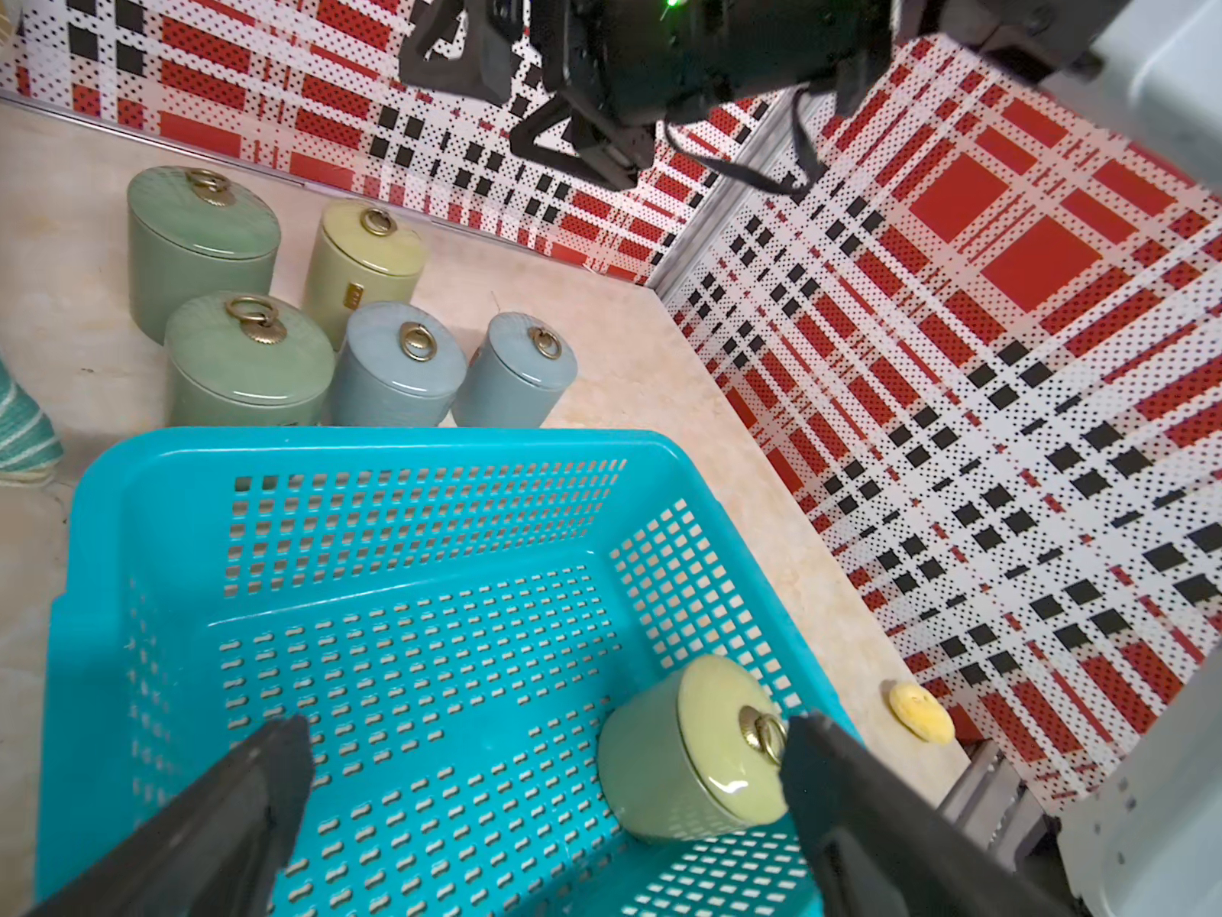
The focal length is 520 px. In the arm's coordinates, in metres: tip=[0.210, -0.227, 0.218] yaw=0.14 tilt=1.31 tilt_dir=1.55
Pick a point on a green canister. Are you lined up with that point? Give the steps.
Green canister: pixel (253, 358)
Where the gripper would land if lowered straight down: (300, 899)
Error right in the picture ≈ -0.104 m
Error up in the picture ≈ 0.190 m
Picture right, in the arm's axes = (cos(yaw), sin(yaw)) = (cos(0.14), sin(0.14)) = (0.990, 0.140)
Picture up, in the arm's axes = (-sin(yaw), cos(yaw)) = (-0.140, 0.990)
Move = error right · picture right + error up · picture up = -0.104 · (0.990, 0.140) + 0.190 · (-0.140, 0.990) = (-0.130, 0.174) m
New position = tip + move = (0.210, -0.227) + (-0.130, 0.174) = (0.080, -0.053) m
Distance to move = √((-0.130)² + 0.174²) = 0.217 m
Lined up (within 0.02 m)? 0.217 ≥ 0.02, so no
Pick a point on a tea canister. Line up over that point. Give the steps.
Tea canister: pixel (202, 227)
Where the gripper would land if lowered straight down: (300, 899)
Error right in the picture ≈ -0.163 m
Error up in the picture ≈ 0.273 m
Picture right, in the arm's axes = (cos(yaw), sin(yaw)) = (cos(0.14), sin(0.14)) = (0.990, 0.140)
Picture up, in the arm's axes = (-sin(yaw), cos(yaw)) = (-0.140, 0.990)
Move = error right · picture right + error up · picture up = -0.163 · (0.990, 0.140) + 0.273 · (-0.140, 0.990) = (-0.200, 0.247) m
New position = tip + move = (0.210, -0.227) + (-0.200, 0.247) = (0.010, 0.020) m
Distance to move = √((-0.200)² + 0.247²) = 0.318 m
Already lined up (within 0.02 m)? 0.318 ≥ 0.02, so no
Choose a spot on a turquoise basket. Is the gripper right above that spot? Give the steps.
Turquoise basket: pixel (441, 590)
Where the gripper would land if lowered straight down: (300, 899)
Error right in the picture ≈ 0.042 m
Error up in the picture ≈ 0.154 m
Picture right, in the arm's axes = (cos(yaw), sin(yaw)) = (cos(0.14), sin(0.14)) = (0.990, 0.140)
Picture up, in the arm's axes = (-sin(yaw), cos(yaw)) = (-0.140, 0.990)
Move = error right · picture right + error up · picture up = 0.042 · (0.990, 0.140) + 0.154 · (-0.140, 0.990) = (0.020, 0.158) m
New position = tip + move = (0.210, -0.227) + (0.020, 0.158) = (0.230, -0.069) m
Distance to move = √(0.020² + 0.158²) = 0.159 m
Lined up (within 0.02 m)? 0.159 ≥ 0.02, so no
